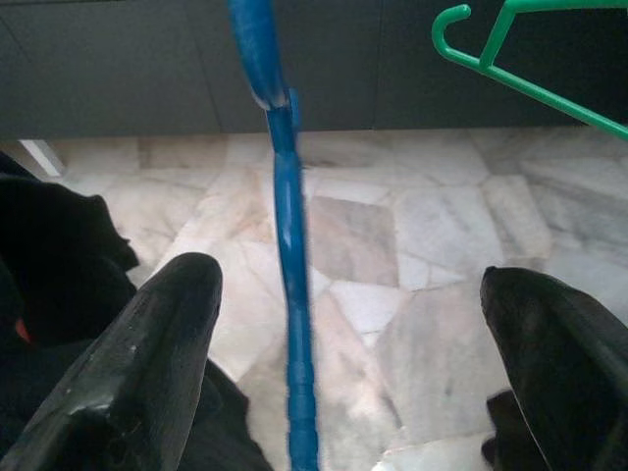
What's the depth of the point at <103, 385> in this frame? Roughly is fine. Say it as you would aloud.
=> six centimetres
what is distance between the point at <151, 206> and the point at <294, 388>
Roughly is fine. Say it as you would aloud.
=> one hundred seventeen centimetres
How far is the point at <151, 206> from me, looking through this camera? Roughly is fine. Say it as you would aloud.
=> one hundred seventeen centimetres
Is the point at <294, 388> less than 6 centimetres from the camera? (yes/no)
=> no
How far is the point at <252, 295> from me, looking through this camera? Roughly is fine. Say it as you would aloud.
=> ninety-eight centimetres
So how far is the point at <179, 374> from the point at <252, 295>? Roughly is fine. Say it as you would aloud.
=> ninety-three centimetres
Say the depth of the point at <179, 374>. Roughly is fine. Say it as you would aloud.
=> seven centimetres
